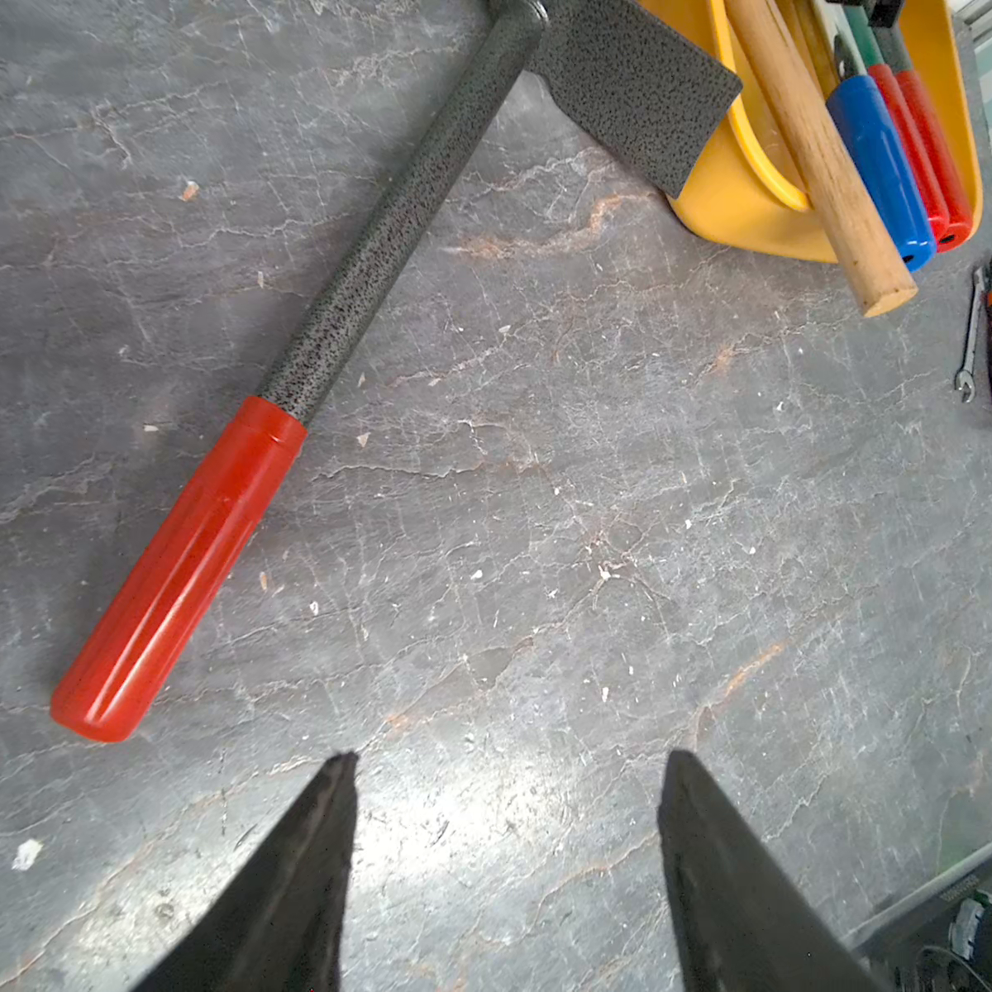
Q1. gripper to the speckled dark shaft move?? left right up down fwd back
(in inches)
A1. left by 2.5, up by 1.8, forward by 6.2

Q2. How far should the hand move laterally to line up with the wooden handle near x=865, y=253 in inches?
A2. right by 6.7

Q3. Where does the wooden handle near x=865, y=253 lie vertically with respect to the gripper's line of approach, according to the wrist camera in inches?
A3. up by 2.4

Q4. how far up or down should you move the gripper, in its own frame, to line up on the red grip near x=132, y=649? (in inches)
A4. down by 1.3

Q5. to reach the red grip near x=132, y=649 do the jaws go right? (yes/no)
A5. No

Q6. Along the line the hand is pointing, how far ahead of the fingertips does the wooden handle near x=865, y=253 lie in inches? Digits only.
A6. 8.4

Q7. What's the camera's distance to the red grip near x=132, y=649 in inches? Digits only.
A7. 6.8

